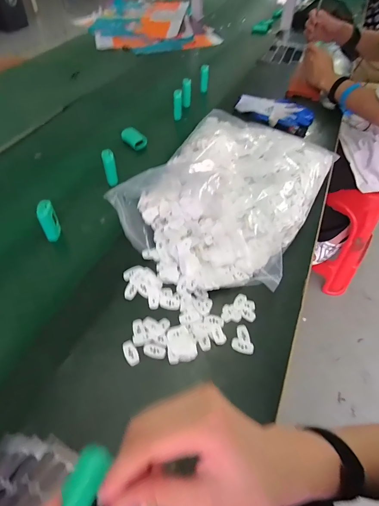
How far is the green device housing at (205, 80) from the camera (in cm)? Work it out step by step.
Opposite edges: (205, 64), (204, 93)
Physical size ≈ 9.3 cm
Size in pixels = √((205 - 204)² + (93 - 64)²) = 29 px
Focal length ≈ 310 px
Distance from the camera = focal length × physical size / size in pixels = 310 × 9.3 / 29 = 99.4 cm
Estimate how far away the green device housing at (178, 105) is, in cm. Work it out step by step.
Opposite edges: (177, 89), (177, 121)
Physical size ≈ 8.9 cm
Size in pixels = 121 - 89 = 32 px
Distance from the camera = focal length × physical size / size in pixels = 310 × 8.9 / 32 = 86.2 cm
